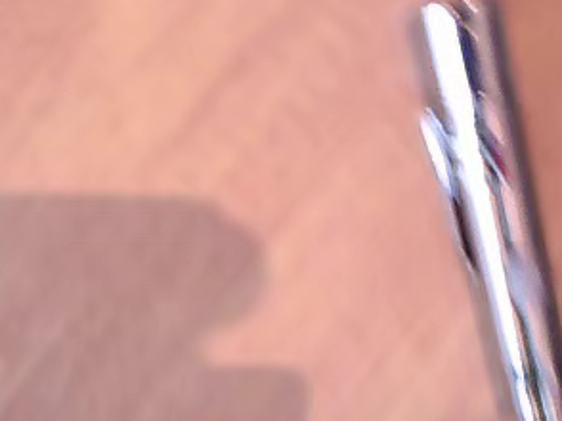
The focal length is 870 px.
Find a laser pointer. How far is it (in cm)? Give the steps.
Location: (492, 236)
Edge pixels: (454, 225), (538, 208)
Size in pixels = √((538 − 454)² + (225 − 208)²) = 86 px
Real size ≈ 2.2 cm
Distance from the camera = focal length × real size / size in pixels = 870 × 2.2 / 86 = 22.3 cm
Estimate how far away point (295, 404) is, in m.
0.227
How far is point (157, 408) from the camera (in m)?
0.222
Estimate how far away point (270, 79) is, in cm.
19.1
